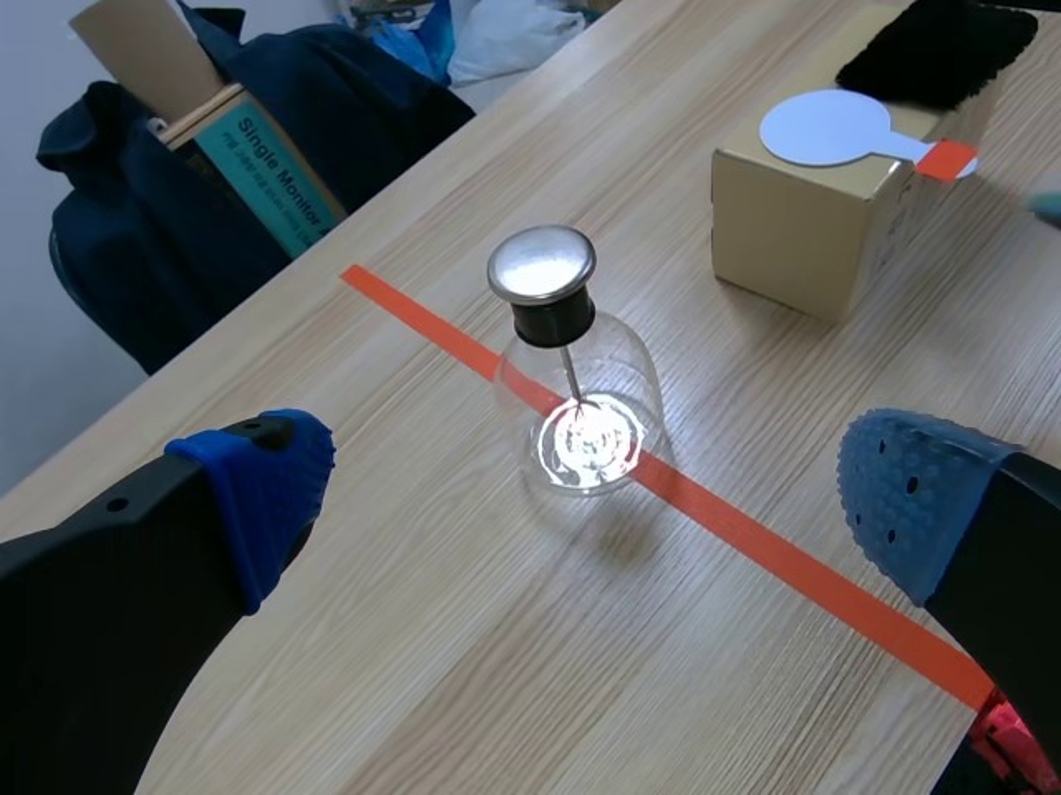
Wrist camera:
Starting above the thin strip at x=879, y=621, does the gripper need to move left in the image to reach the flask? yes
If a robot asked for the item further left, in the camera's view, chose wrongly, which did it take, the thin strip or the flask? the thin strip
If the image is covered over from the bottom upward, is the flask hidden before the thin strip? no
